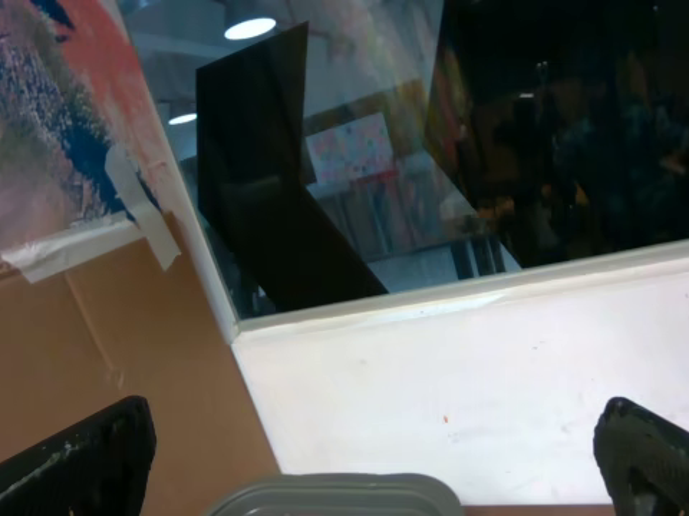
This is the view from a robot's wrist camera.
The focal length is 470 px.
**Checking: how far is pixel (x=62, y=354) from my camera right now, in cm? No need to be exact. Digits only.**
57

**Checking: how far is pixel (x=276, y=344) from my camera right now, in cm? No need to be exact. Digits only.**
81

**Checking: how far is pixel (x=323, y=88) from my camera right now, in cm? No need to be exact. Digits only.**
69

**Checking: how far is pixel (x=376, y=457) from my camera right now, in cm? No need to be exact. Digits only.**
81

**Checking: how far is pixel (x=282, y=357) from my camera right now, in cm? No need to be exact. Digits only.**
81

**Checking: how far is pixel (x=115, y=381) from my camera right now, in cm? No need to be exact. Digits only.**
62

